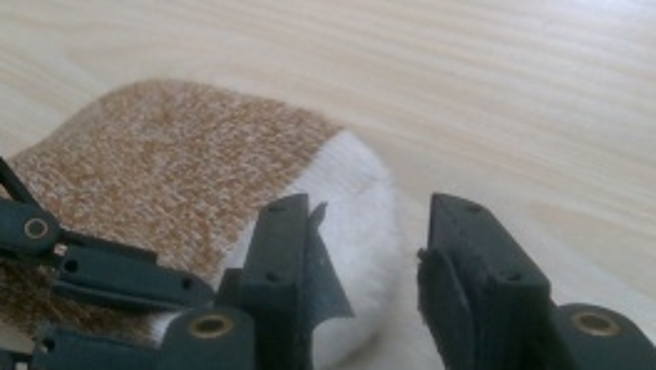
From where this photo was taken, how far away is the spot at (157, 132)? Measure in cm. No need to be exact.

About 18 centimeters

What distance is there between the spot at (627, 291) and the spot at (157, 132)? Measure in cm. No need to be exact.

About 17 centimeters

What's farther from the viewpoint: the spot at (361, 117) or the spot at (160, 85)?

The spot at (361, 117)

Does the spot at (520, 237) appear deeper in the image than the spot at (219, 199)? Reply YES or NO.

YES

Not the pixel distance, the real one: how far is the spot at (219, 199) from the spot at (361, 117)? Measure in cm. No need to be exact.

About 9 centimeters

